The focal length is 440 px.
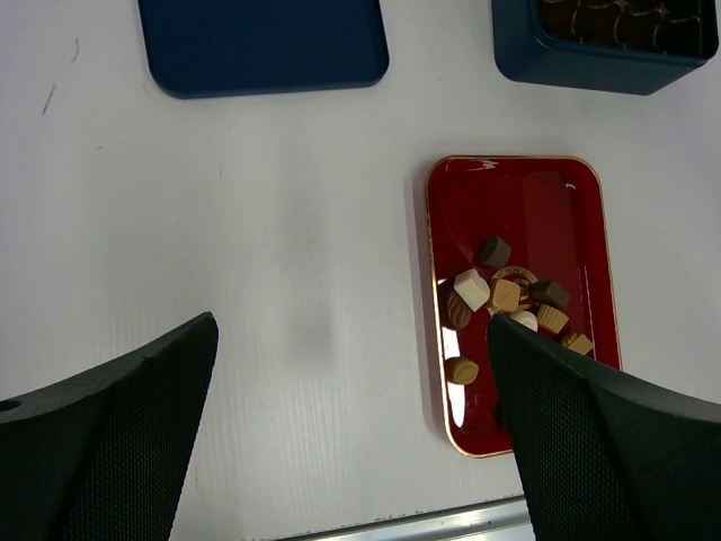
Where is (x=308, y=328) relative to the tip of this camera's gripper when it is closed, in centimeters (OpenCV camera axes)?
(-3.7, 2.4, 18.8)

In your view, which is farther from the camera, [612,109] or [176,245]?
[612,109]

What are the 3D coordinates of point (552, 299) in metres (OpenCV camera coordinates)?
(0.158, 0.022, 0.364)

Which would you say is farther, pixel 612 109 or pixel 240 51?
pixel 612 109

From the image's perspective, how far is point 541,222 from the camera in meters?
0.390

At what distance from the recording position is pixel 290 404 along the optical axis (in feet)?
1.081

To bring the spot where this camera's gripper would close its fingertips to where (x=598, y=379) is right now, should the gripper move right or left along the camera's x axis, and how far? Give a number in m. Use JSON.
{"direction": "right", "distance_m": 0.052}

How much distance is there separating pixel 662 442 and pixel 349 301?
0.940 feet

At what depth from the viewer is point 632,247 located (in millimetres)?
413

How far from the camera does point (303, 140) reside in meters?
0.349

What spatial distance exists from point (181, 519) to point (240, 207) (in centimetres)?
22.5

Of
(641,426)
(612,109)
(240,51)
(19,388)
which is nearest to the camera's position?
(641,426)

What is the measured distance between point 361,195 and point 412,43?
144 millimetres

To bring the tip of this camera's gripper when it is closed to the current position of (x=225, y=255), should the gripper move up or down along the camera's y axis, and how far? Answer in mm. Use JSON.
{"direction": "up", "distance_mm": 31}

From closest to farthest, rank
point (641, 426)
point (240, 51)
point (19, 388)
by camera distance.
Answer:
point (641, 426) < point (19, 388) < point (240, 51)

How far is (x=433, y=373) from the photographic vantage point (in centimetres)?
35.7

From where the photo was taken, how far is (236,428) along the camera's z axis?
319mm

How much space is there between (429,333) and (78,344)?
10.10 inches

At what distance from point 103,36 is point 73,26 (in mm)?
20

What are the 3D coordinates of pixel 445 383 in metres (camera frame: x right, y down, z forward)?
(0.067, 0.088, 0.351)

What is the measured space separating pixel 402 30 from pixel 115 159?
10.02 inches

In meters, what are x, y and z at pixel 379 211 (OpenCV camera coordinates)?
(0.014, -0.050, 0.358)

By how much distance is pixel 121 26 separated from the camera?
0.324 metres

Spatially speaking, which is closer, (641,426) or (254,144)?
(641,426)

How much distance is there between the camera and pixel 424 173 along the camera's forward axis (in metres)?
0.370

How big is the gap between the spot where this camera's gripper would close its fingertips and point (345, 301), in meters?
0.197

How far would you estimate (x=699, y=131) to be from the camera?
0.444 meters
